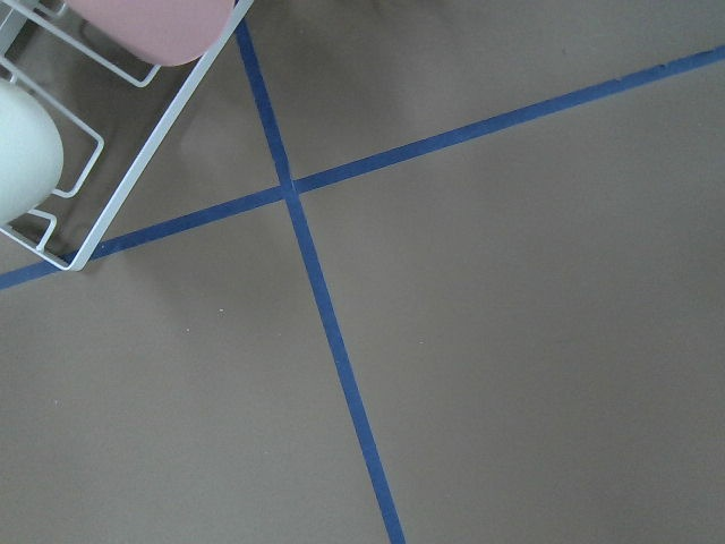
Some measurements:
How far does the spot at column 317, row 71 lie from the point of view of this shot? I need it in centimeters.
Approx. 35.7 centimeters
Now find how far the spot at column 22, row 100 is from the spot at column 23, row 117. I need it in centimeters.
Approx. 0.9 centimeters
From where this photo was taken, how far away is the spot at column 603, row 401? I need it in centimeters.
Approx. 35.0 centimeters
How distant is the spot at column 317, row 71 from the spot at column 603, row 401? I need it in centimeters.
Approx. 29.2 centimeters
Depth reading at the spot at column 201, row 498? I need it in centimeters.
Approx. 35.1 centimeters
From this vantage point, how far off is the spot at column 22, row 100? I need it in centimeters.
Approx. 25.1 centimeters
